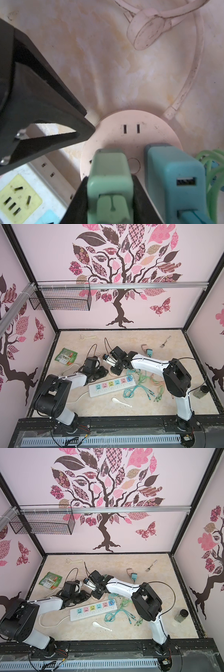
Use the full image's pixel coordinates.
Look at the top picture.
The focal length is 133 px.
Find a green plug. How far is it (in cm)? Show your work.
Location: (110, 169)
Edges: (87, 190), (133, 190)
Apparent size = 133 - 87 = 46 px
Physical size ≈ 2.5 cm
Distance from the camera = focal length * physical size / apparent size = 133 * 2.5 / 46 = 7.2 cm
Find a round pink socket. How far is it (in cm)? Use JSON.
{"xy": [131, 128], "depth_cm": 12.7}
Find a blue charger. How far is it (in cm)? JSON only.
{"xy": [172, 175], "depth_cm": 8.1}
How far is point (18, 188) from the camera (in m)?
0.123
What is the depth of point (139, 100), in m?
0.156
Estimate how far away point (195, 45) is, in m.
0.159
